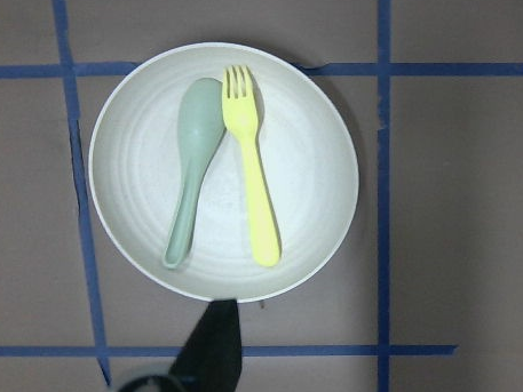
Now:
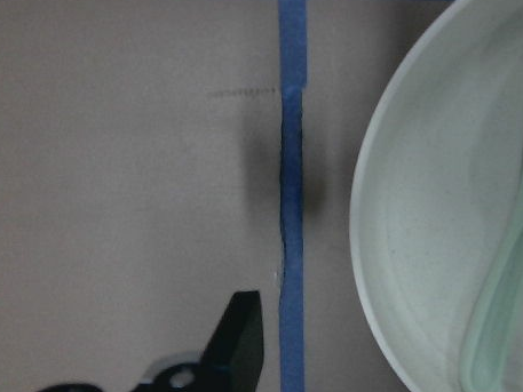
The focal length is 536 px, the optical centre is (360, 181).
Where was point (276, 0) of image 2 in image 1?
[61, 78]
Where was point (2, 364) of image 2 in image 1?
out of view
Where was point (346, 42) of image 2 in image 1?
[94, 96]
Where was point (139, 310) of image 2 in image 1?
[7, 228]
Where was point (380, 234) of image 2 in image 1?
[118, 187]
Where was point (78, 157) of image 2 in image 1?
out of view
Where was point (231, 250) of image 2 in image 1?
[50, 197]
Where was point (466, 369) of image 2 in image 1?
[168, 255]
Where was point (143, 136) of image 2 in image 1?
[3, 142]
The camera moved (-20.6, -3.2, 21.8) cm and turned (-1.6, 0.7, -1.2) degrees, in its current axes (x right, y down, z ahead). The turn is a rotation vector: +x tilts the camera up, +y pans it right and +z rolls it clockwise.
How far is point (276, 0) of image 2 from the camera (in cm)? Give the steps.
Same point in image 1: (61, 78)
Lens distortion: small
Without the rotation = (61, 78) rotated by (1.6, -0.7, 1.2) degrees = (53, 55)
Disparity in x = 53 - 276 = -223 px
Pixels from centre = 53 - 360 = -307 px
Depth = (focal length * move right - pixels from centre * move ahead) / disparity = (536 * (-20.6) - (-307) * 21.8) / (-223) = (-11041.6 - (-6692.6)) / (-223) = -4349 / (-223) = 19.5 cm
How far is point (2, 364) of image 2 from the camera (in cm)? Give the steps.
Same point in image 1: out of view, so can't triangulate
Depth by eye: about 22.0 cm
